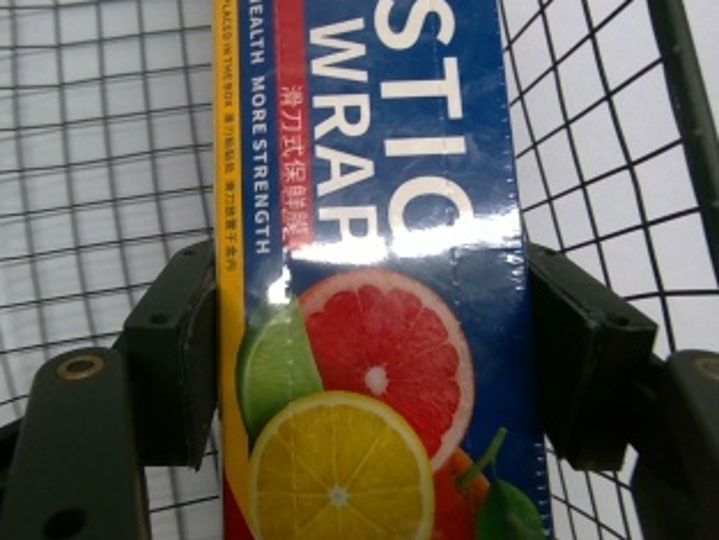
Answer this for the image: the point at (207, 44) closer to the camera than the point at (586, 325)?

No

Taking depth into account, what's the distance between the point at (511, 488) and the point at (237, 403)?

46 mm

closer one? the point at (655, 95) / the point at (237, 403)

The point at (237, 403)

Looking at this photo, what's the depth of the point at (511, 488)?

81 mm

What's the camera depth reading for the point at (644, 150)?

178 mm

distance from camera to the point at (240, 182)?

85 mm

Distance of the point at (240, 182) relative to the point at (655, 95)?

162 mm

